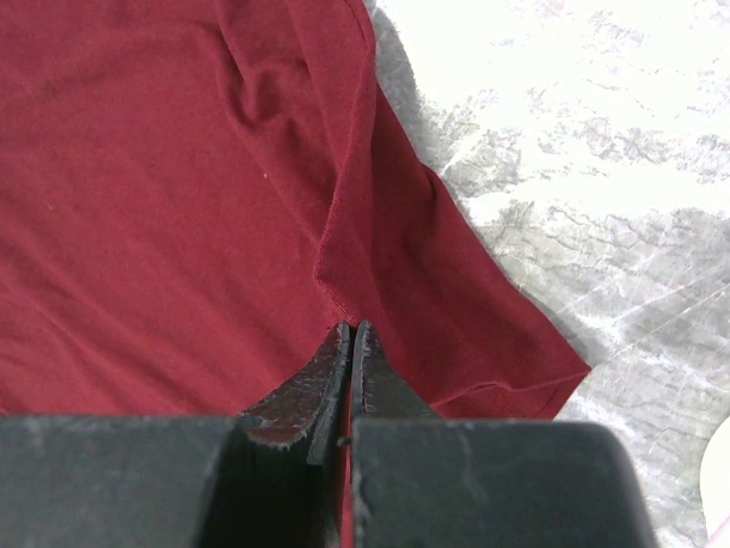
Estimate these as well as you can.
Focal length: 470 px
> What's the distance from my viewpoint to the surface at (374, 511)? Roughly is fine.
The depth is 3cm.
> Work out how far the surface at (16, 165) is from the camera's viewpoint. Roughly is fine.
32cm from the camera.
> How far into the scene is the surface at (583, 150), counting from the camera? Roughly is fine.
I'd estimate 20cm.
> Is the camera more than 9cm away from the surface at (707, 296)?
yes
